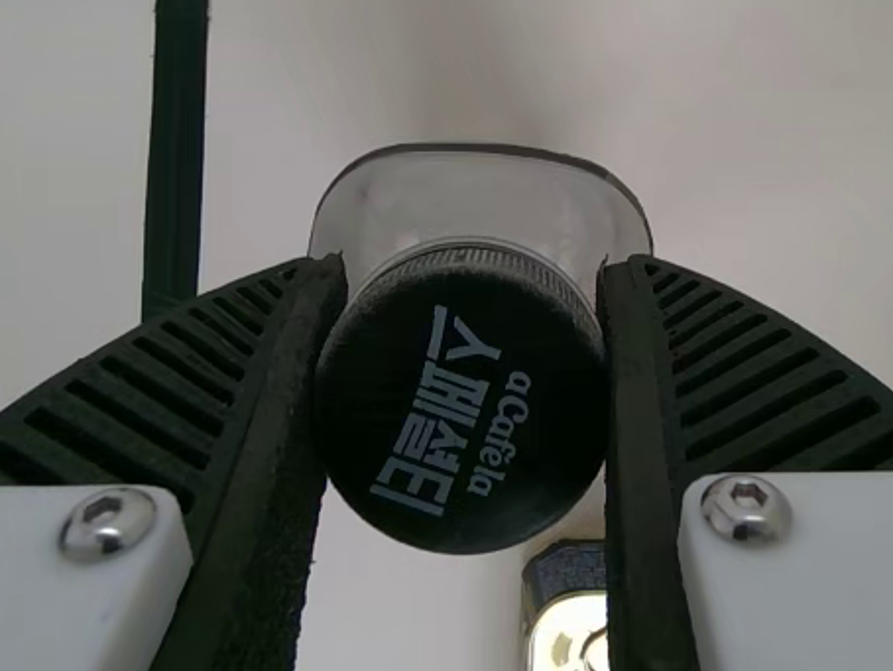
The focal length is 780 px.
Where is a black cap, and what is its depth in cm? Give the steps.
Location: (463, 394)
Edges: (461, 244), (461, 551)
Size in pixels = 551 - 244 = 307 px
Real size ≈ 3.9 cm
Depth = focal length * real size / size in pixels = 780 * 3.9 / 307 = 9.9 cm
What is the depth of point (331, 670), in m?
0.294
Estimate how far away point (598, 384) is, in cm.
9.6
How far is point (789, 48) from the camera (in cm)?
29.6
